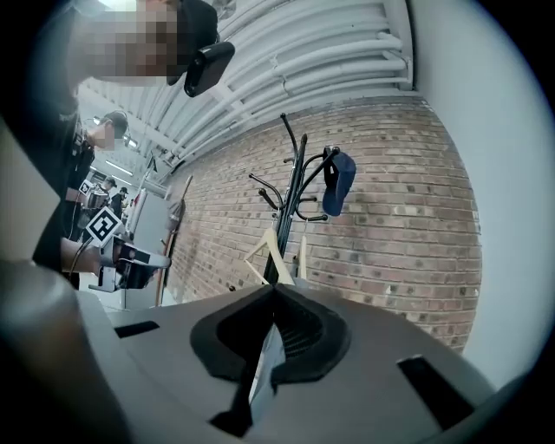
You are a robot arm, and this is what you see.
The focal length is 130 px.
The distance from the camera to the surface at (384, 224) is 50.2 centimetres.
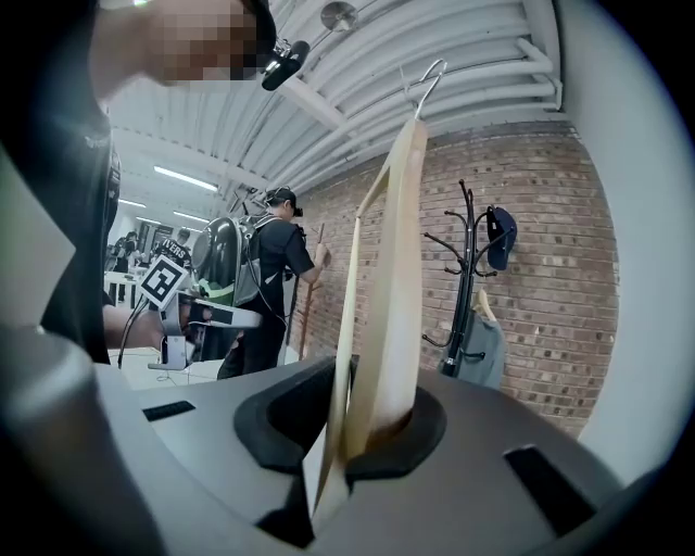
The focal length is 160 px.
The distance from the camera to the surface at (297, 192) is 247.0 centimetres.
